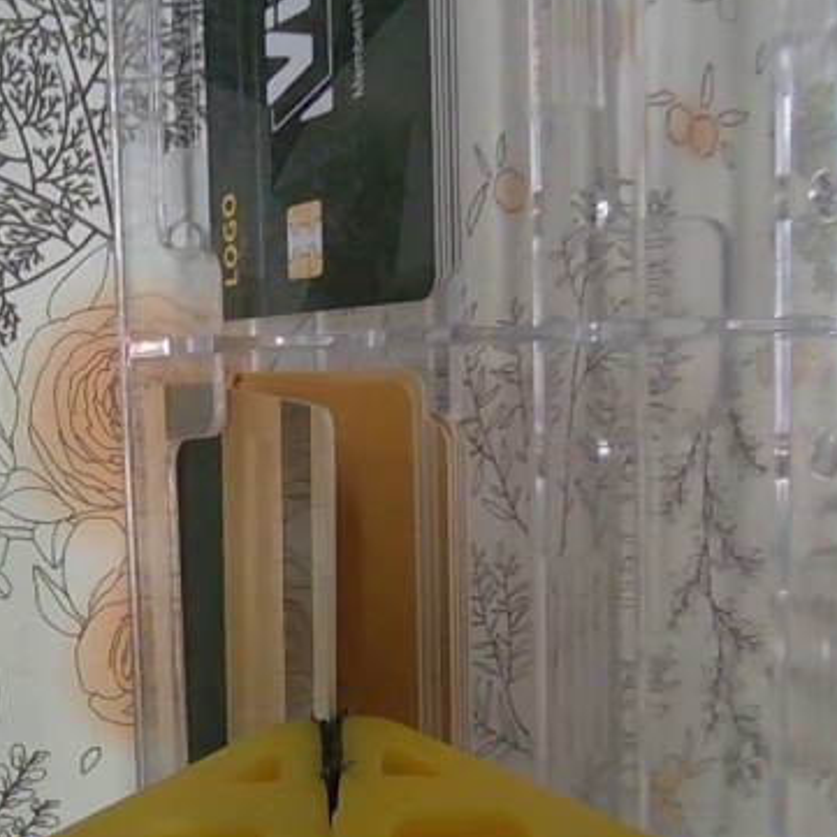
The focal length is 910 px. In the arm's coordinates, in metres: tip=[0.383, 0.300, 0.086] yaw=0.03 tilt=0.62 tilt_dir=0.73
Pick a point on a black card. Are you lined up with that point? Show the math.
Black card: pixel (323, 54)
Spot straight below the gripper: (129, 620)
Gap right in the image ≈ 0.019 m
Gap up in the image ≈ 0.085 m
Image right, in the arm's axes = (cos(yaw), sin(yaw)) = (cos(0.03), sin(0.03)) = (1.000, 0.030)
Image up, in the arm's axes = (-sin(yaw), cos(yaw)) = (-0.030, 1.000)
Move = gap right * image right + gap up * image up = 0.019 * (1.000, 0.030) + 0.085 * (-0.030, 1.000) = (0.016, 0.086) m
Target = tip + move = (0.383, 0.300) + (0.016, 0.086) = (0.399, 0.386) m
Distance to move = sqrt(0.016^2 + 0.086^2) = 0.087 m
Lined up (within 0.02 m)? 0.087 >= 0.02, so no
